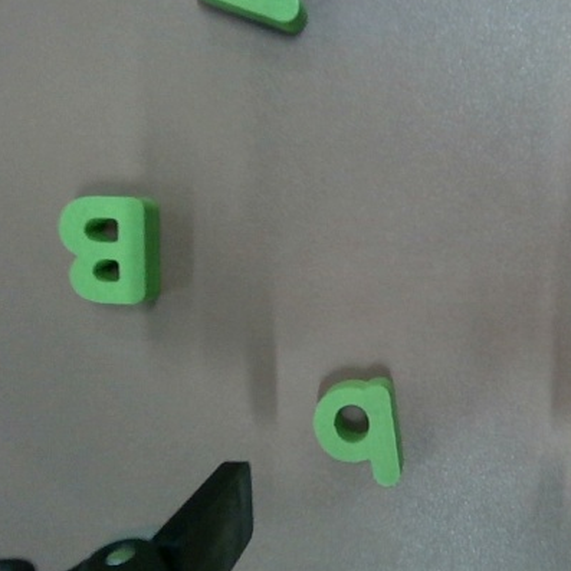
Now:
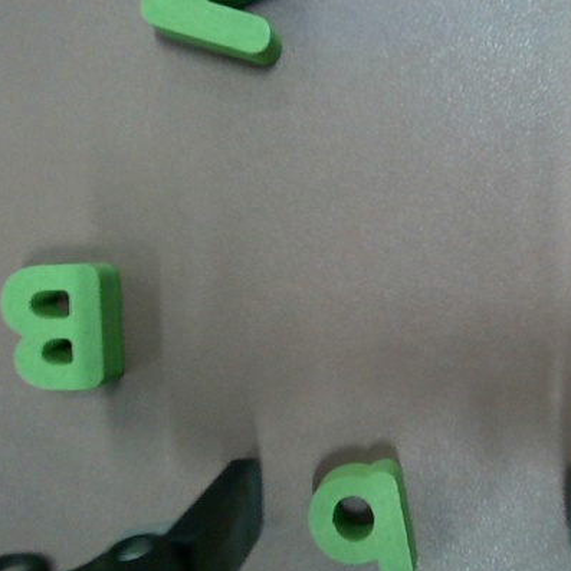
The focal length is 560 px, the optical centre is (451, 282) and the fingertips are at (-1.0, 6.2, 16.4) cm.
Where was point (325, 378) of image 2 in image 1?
[333, 305]
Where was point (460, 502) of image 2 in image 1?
[442, 417]
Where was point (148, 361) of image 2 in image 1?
[181, 283]
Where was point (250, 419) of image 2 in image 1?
[269, 337]
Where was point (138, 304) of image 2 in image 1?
[174, 234]
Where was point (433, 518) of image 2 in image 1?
[419, 429]
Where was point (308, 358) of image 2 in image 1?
[319, 288]
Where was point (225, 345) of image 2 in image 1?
[248, 273]
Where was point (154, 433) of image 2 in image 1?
[185, 345]
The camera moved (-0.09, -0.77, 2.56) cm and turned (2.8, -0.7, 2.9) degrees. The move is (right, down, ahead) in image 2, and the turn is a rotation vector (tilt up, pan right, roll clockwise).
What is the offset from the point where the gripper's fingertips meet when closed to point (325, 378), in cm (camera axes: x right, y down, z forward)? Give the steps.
Same point in image 1: (333, 305)
Lens distortion: small
Without the rotation = (333, 305) rotated by (-2.8, 0.7, -2.9) degrees = (342, 338)
Disparity in y = 338 - 378 = -40 px
Pixels from centre = 338 - 282 = 56 px
Depth = (focal length * move down - pixels from centre * move ahead) / disparity = (560 * (-0.77) - 56 * 2.56) / (-40) = (-431.2 - 143.36) / (-40) = -574.56 / (-40) = 14.4 cm
Right of the camera = (x - centre x) * depth / focal length = (325 - 451) * 14.4 / 560 = -3.2 cm
Down from the camera = (y - centre y) * depth / focal length = (378 - 282) * 14.4 / 560 = 2.5 cm
From the fingertips = (right, down, depth) - fingertips = (-3.2, 2.5, 14.4) - (-1.0, 6.2, 16.4) = (-2.2, -3.7, -2.0) cm
If I closed now, would that point be between the fingertips? no
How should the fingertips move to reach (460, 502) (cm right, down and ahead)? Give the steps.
Same point in image 1: (442, 417)
Lens distortion: small
Without the rotation = (442, 417) rotated by (-2.8, 0.7, -2.9) degrees = (456, 446)
Disparity in y = 446 - 502 = -56 px
Pixels from centre = 446 - 282 = 164 px
Depth = (focal length * move down - pixels from centre * move ahead) / disparity = (560 * (-0.77) - 164 * 2.56) / (-56) = (-431.2 - 419.84) / (-56) = -851.04 / (-56) = 15.2 cm
Right of the camera = (x - centre x) * depth / focal length = (460 - 451) * 15.2 / 560 = 0.2 cm
Down from the camera = (y - centre y) * depth / focal length = (502 - 282) * 15.2 / 560 = 6.0 cm
From the fingertips = (right, down, depth) - fingertips = (0.2, 6.0, 15.2) - (-1.0, 6.2, 16.4) = (1.2, -0.2, -1.2) cm
If I closed now, would that point be between the fingertips? yes
